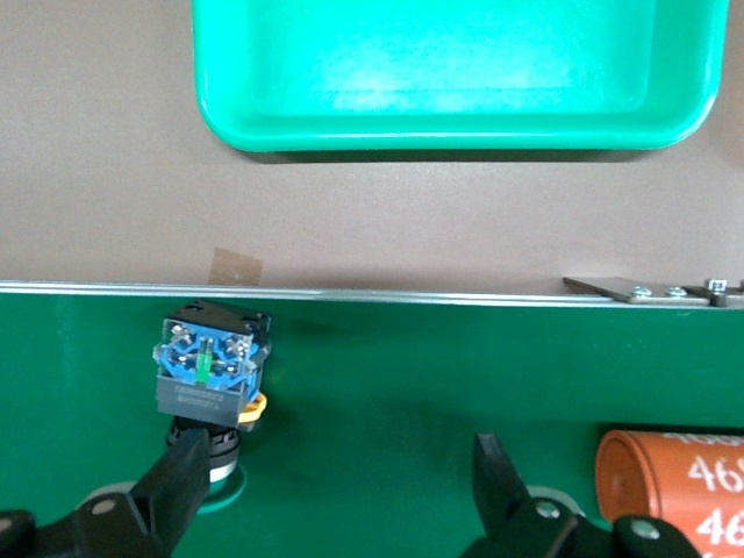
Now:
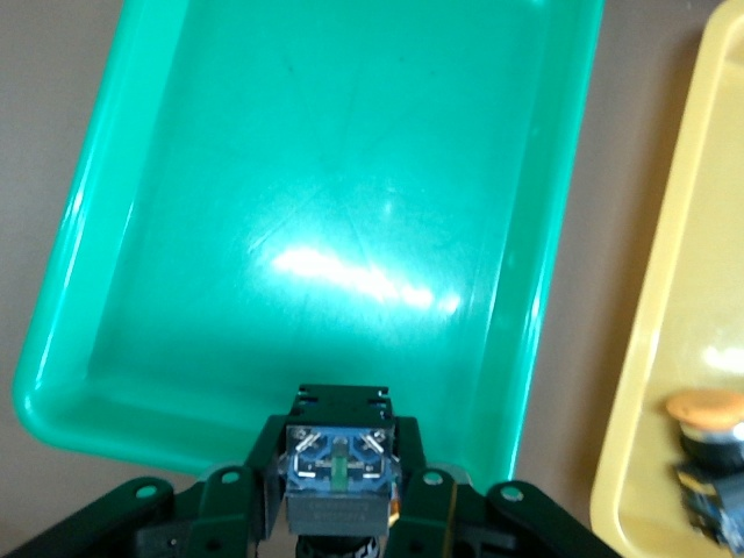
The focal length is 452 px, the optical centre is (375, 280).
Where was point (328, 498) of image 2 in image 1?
moved
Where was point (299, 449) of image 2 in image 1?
moved
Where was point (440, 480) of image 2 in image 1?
on the gripper
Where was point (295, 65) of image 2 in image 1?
out of view
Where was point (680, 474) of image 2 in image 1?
out of view
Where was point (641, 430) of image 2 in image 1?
out of view
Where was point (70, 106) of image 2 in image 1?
out of view
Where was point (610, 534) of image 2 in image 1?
out of view
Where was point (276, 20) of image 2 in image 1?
out of view
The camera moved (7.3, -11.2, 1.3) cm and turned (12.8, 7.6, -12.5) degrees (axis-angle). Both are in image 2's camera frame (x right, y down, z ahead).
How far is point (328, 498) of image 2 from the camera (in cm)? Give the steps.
Match in image 1: it moved, so can't triangulate
Estimated depth ≈ 13.5 cm
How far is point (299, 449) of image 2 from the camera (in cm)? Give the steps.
Match in image 1: it moved, so can't triangulate
Estimated depth ≈ 13.8 cm
